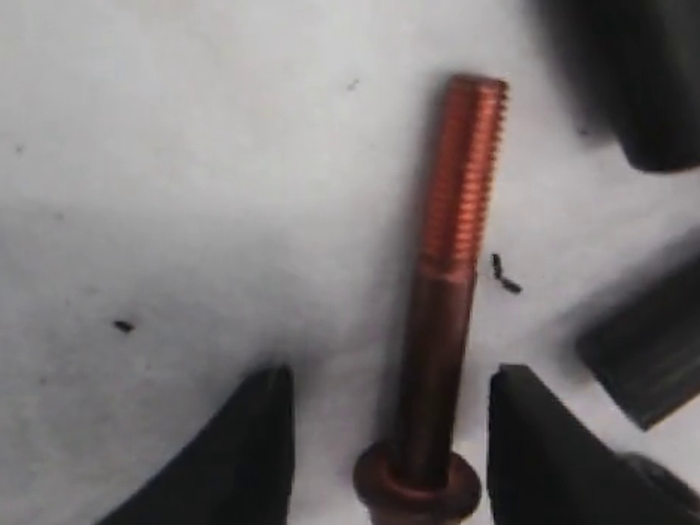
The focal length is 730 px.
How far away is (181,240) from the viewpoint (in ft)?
0.348

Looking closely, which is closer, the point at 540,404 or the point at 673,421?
the point at 540,404

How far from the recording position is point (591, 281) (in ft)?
0.393

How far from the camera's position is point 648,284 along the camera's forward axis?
0.401 feet

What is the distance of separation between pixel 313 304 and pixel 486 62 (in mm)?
44

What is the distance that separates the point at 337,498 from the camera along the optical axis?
0.132 m

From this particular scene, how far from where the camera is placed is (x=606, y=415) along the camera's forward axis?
0.438 feet

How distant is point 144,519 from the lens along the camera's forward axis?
8.0 cm

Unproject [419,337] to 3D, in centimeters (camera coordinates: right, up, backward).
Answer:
(1.0, -1.1, -11.0)

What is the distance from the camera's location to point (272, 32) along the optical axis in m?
0.094

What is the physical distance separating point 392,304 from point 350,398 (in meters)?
0.018

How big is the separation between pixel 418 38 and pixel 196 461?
0.198ft

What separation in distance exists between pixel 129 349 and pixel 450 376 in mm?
48

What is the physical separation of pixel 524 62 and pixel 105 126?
5.8cm

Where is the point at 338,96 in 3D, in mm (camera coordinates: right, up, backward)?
(-2, 23, -99)

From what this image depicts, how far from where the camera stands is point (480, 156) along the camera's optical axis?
9.9 centimetres

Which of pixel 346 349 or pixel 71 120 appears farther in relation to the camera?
pixel 346 349

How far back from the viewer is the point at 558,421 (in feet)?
0.327

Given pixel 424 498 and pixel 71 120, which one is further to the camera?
pixel 424 498

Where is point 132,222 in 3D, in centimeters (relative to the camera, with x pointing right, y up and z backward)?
(-3.0, 0.6, -10.4)
